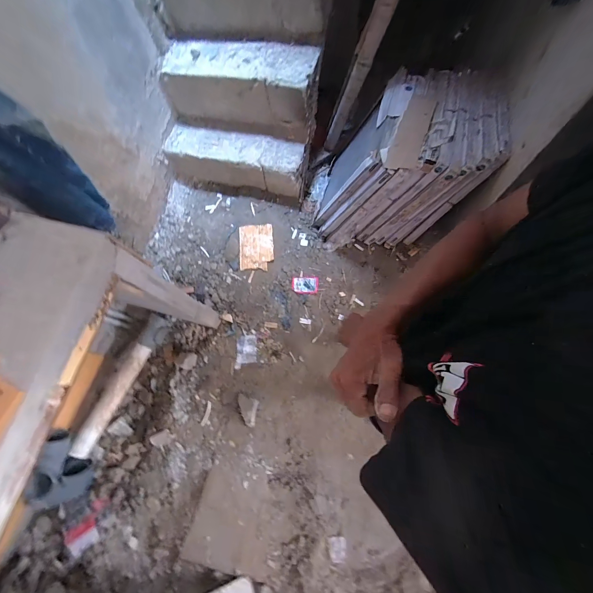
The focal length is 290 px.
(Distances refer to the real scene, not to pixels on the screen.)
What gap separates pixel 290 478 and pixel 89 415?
3.390 feet

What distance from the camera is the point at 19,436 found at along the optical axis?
0.701 m

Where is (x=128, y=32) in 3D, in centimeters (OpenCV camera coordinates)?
(-75.5, -118.6, 128.2)

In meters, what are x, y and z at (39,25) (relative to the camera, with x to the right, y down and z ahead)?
(-0.956, -1.009, 1.060)

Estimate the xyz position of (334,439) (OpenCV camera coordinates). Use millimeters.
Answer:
(177, 666, 1332)

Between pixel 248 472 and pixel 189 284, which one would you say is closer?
pixel 248 472

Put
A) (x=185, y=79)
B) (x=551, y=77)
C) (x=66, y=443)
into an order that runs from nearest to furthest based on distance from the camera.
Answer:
(x=551, y=77), (x=66, y=443), (x=185, y=79)

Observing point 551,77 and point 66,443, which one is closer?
point 551,77

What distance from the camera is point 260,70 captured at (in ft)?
4.533

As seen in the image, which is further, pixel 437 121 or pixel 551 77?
pixel 437 121

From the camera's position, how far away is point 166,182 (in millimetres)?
1716

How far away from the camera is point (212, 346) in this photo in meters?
1.491

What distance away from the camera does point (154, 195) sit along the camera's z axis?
65.60 inches

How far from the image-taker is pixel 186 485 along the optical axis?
1304 millimetres

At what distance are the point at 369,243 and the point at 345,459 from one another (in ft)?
3.636

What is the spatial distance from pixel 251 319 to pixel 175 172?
105.9 centimetres

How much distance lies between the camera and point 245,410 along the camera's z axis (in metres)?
1.383

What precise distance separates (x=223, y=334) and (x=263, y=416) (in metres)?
0.468

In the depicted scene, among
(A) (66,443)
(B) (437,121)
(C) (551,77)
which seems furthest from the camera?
(A) (66,443)

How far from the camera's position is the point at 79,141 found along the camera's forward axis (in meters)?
1.283

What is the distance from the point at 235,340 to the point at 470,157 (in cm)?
132.2

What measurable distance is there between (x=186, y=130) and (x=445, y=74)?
1.382 meters

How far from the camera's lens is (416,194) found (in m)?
1.248
